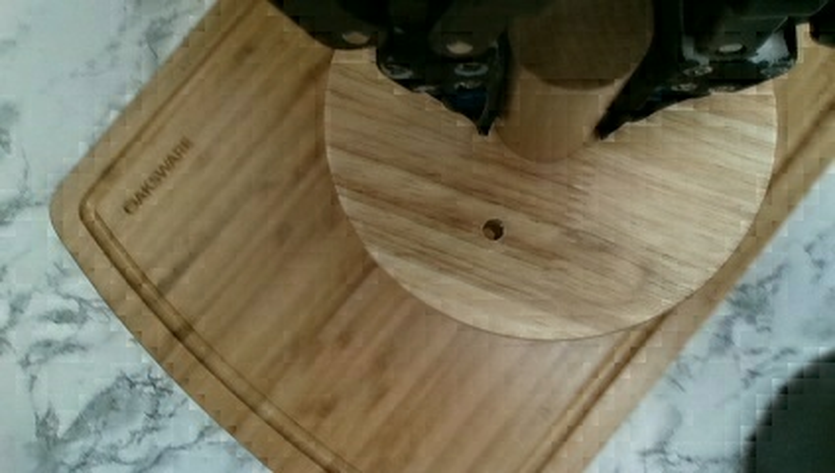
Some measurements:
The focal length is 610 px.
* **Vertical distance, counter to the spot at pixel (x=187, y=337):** 0.7 inches
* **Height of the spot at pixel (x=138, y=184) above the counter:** 0.7 inches
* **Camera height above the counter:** 12.3 inches
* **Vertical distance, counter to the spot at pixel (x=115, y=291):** 0.7 inches
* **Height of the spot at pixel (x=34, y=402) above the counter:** 0.0 inches
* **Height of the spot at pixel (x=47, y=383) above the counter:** 0.0 inches
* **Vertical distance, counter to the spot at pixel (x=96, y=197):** 0.7 inches
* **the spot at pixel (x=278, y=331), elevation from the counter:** 0.7 inches
